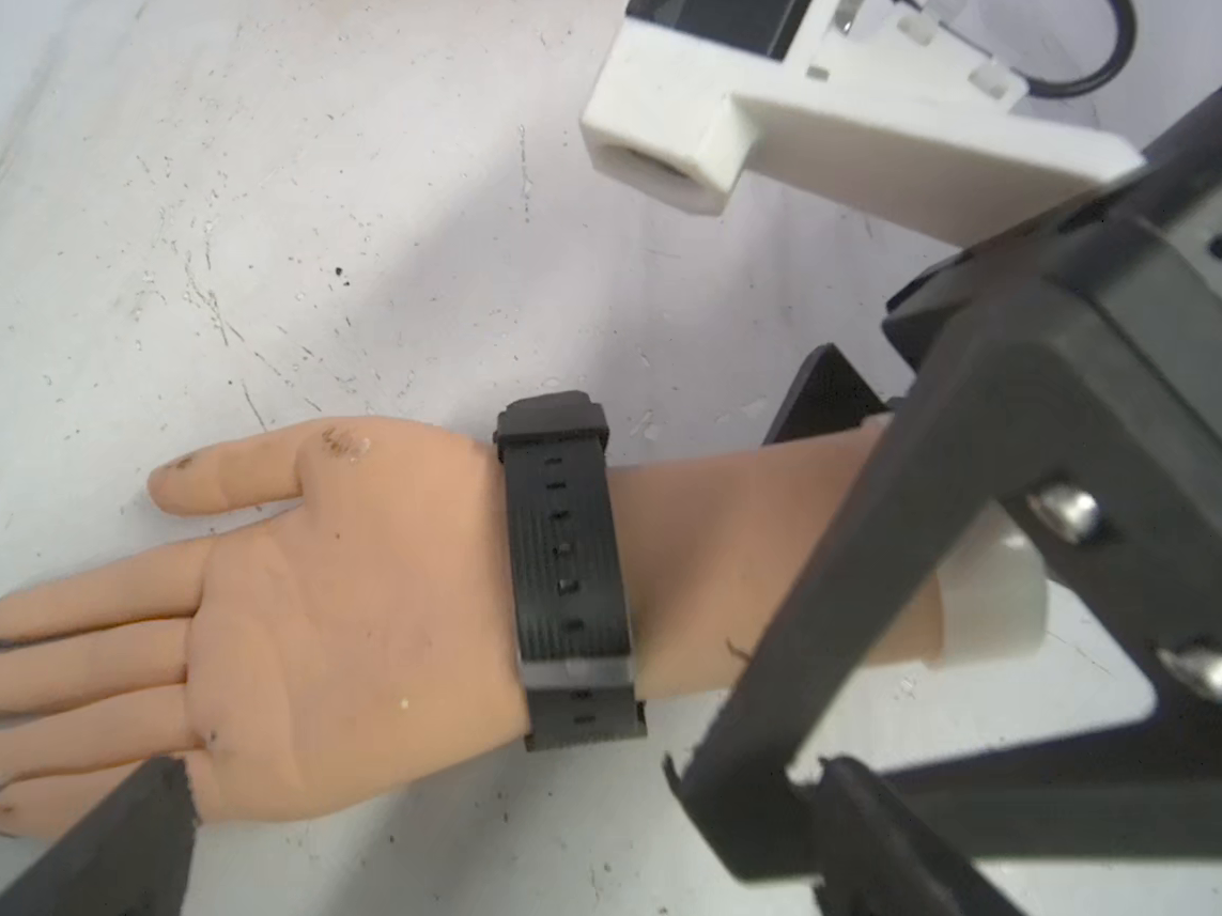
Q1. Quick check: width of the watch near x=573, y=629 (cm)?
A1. I'd say 2.2 cm.

